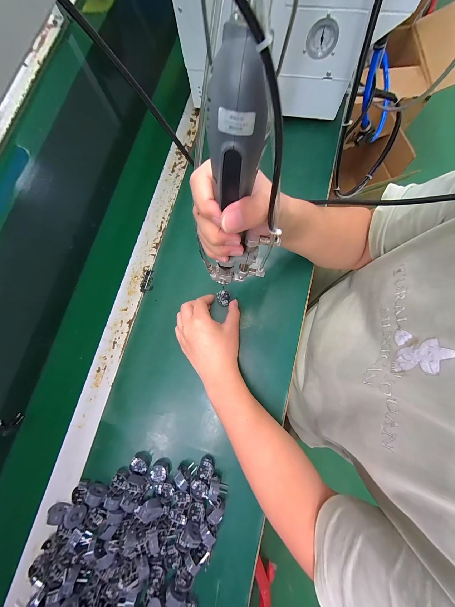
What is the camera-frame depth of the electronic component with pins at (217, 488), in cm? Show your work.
Edges: (214, 477), (214, 502)
Physical size across the line of sight ≈ 3.7 cm
Apparent size = 502 - 477 = 25 px
Focal length ≈ 210 px
Depth = focal length × physical size / apparent size = 210 × 3.7 / 25 = 31.1 cm
